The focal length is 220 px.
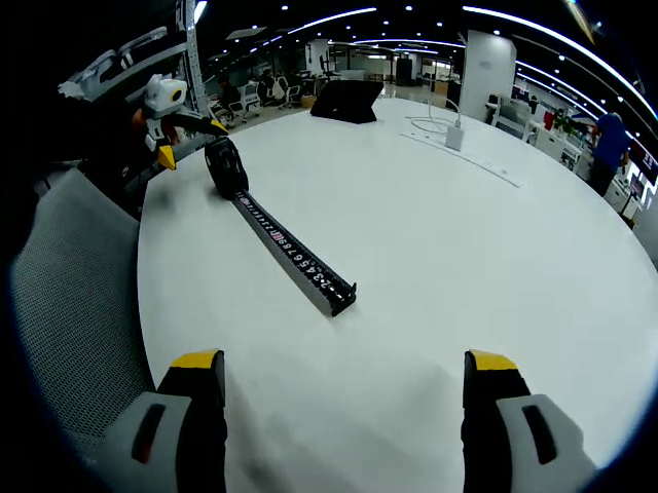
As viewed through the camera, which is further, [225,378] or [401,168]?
[401,168]

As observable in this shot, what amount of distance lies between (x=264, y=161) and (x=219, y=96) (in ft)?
15.390

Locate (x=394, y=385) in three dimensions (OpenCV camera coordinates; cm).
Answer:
(4.0, 9.3, 12.8)

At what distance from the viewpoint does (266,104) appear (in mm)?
4034

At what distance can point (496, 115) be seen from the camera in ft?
5.870

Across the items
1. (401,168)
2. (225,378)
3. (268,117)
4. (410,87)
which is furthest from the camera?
(410,87)

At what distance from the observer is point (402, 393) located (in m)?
0.123

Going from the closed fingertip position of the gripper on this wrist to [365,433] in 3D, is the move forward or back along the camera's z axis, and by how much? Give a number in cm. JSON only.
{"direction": "back", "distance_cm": 2.0}

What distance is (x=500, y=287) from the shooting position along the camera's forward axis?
0.172 m

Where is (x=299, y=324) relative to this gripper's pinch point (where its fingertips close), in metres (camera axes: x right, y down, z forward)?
(-0.034, -0.005, 0.039)

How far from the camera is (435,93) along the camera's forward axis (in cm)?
411.3

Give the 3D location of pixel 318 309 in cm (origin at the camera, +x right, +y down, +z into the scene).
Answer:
(-1.6, 4.7, 17.3)

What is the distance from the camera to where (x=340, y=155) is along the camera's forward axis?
1.215ft

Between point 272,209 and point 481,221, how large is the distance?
0.272 meters

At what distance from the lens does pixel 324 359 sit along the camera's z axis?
0.144 meters

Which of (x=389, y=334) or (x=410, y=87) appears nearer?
(x=389, y=334)

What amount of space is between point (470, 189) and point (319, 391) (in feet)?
1.109

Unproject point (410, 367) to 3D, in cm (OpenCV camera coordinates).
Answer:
(5.3, 8.3, 13.6)

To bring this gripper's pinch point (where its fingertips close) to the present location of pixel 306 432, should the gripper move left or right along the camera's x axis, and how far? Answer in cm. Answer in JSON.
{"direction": "left", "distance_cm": 2.4}

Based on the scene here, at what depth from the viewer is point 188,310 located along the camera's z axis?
17.1cm

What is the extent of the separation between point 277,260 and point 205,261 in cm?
9.0

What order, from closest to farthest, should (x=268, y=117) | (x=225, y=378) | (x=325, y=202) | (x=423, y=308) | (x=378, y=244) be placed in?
(x=225, y=378)
(x=423, y=308)
(x=378, y=244)
(x=325, y=202)
(x=268, y=117)

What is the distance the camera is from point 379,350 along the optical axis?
0.481 feet

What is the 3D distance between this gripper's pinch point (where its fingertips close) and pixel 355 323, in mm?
40

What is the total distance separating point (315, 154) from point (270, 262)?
26.0 cm

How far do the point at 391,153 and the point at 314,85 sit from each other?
16.621 feet

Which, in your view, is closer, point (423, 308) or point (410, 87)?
point (423, 308)
